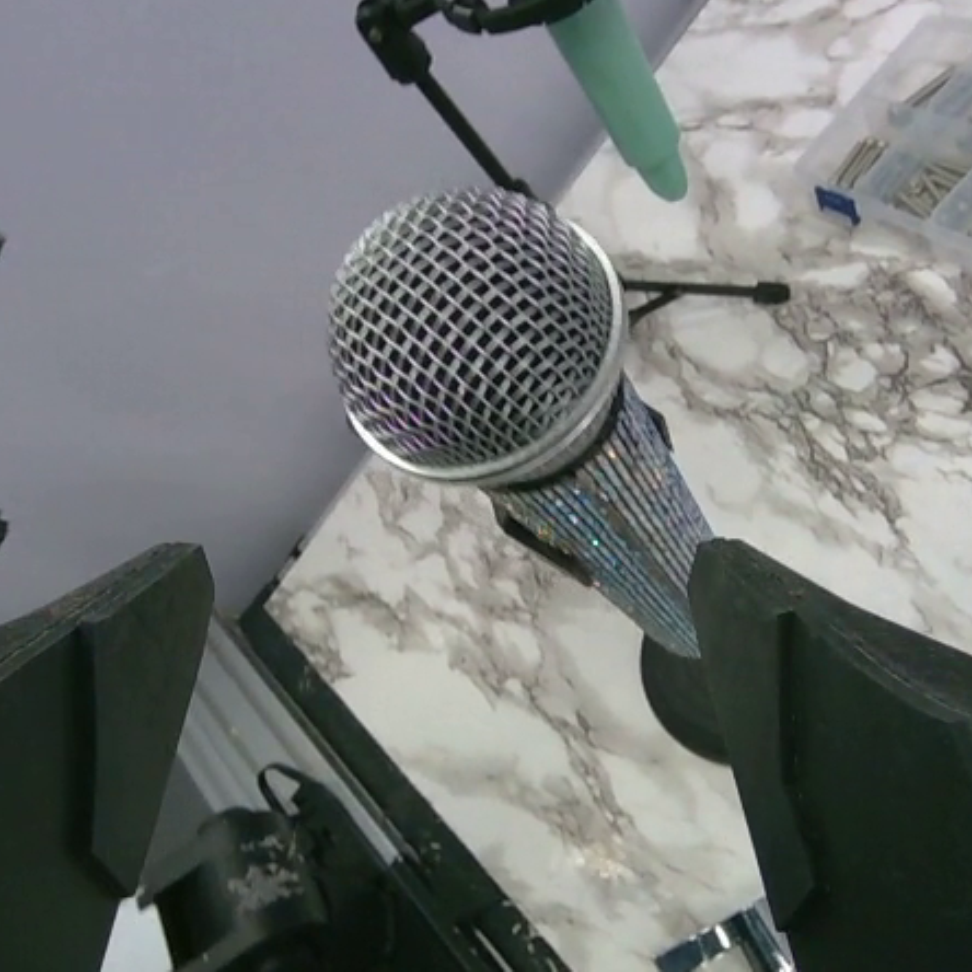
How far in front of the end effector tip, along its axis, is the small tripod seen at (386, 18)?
That'd be 31.5 cm.
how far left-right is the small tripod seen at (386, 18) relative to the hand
I'd say 3.5 cm left.
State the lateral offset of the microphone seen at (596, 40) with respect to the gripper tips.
Roughly 5.9 cm right for the microphone seen at (596, 40).
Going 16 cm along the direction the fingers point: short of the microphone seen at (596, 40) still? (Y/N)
Y
